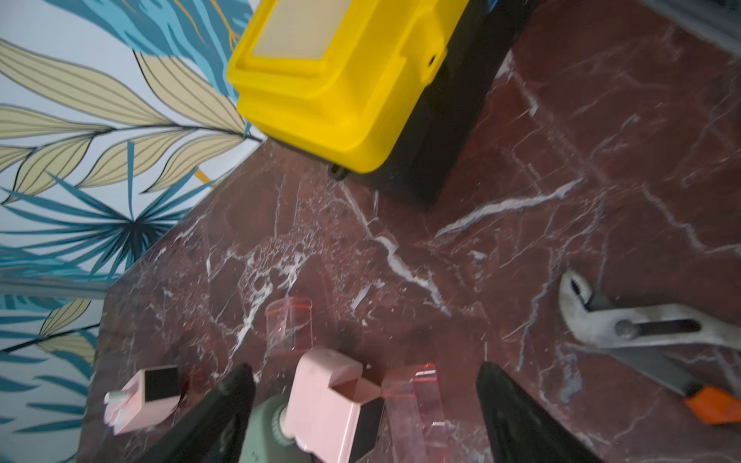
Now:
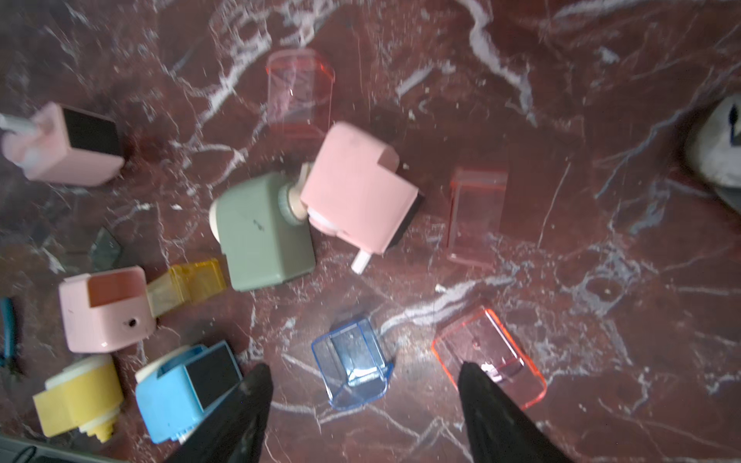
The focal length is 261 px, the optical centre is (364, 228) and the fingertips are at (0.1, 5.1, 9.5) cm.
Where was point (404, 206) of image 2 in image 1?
[352, 421]
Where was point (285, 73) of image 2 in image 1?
[275, 315]
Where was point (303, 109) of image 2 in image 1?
[293, 333]
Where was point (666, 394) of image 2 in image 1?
out of view
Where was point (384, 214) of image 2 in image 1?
[339, 432]
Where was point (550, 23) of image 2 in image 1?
[434, 242]
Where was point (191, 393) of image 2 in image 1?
out of view
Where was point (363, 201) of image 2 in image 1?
[323, 422]
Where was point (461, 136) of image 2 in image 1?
[401, 333]
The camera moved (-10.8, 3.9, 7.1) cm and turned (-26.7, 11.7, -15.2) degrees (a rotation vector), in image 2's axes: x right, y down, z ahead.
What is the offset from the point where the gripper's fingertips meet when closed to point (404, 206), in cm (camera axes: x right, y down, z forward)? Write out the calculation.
Match in image 1: (352, 421)
Lens distortion: small
Corrected for the turn = (352, 421) rotated by (26.7, -11.7, 15.2) degrees = (276, 264)
Parallax in x = 276 - 404 = -128 px
Pixels from centre = 276 - 364 = -88 px
Depth = (focal length · move right - pixels from centre · move ahead) / parallax = (261 · (-10.8) - (-88) · 7.1) / (-128) = (-2818.8 - (-624.8)) / (-128) = -2194 / (-128) = 17.1 cm
Right of the camera ≈ 2.7 cm
Down from the camera ≈ -1.3 cm
From the fingertips = (right, down, depth) - fingertips = (2.7, -1.3, 17.1) - (0.1, 5.1, 9.5) = (2.6, -6.4, 7.6) cm
Is that point where the fingertips would close? no
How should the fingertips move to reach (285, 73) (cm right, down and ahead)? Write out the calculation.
Match in image 1: (275, 315)
Lens distortion: small, but non-square pixels can throw off triangulation
Depth ≈ 22.3 cm
Right of the camera ≈ -6.8 cm
Down from the camera ≈ -12.3 cm
From the fingertips = (right, down, depth) - fingertips = (-6.8, -12.3, 22.3) - (0.1, 5.1, 9.5) = (-6.9, -17.4, 12.8) cm
Is that point where the fingertips would close? no
